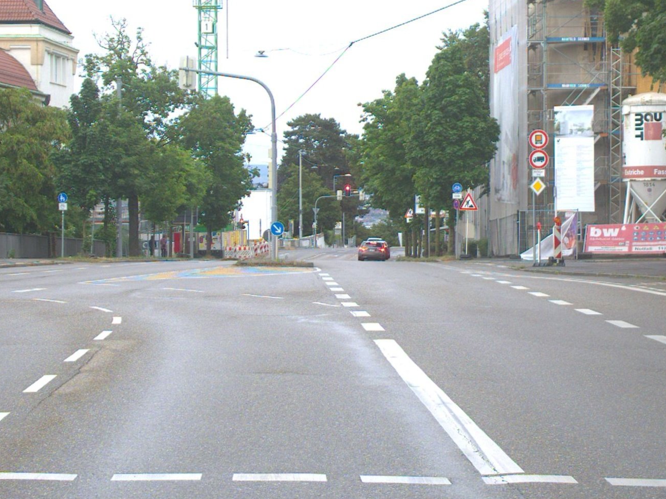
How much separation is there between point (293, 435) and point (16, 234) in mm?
64819

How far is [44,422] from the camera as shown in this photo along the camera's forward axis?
12394 millimetres

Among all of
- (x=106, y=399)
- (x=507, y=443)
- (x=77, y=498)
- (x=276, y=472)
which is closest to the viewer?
(x=77, y=498)

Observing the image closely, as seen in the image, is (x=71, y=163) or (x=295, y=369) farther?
(x=71, y=163)

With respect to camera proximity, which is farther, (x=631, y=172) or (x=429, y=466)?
(x=631, y=172)

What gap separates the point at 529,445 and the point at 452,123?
64.7 m

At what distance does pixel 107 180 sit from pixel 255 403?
213 feet

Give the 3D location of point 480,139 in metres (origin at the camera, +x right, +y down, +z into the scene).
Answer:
(6.35, -4.72, 75.91)

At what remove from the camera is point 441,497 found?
9.48 meters

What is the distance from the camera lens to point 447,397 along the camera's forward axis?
14.4 meters

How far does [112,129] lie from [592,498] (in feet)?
226

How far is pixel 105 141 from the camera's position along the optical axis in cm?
7729

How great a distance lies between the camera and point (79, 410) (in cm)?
1317

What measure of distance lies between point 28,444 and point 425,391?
4.44m

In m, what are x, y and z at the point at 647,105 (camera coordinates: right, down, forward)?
(12.65, -5.78, 71.09)

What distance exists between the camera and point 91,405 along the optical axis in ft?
44.4

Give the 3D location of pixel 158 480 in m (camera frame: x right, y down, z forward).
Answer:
(-0.98, 1.29, 9.93)

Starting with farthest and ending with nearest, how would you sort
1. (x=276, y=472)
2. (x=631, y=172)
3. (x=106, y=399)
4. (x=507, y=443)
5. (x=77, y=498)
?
(x=631, y=172) > (x=106, y=399) > (x=507, y=443) > (x=276, y=472) > (x=77, y=498)

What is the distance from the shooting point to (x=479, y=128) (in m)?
75.8

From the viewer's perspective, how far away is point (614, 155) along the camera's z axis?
76.5 m

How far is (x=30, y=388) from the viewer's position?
48.7 ft

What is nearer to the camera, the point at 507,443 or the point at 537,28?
the point at 507,443

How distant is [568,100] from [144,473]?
227ft
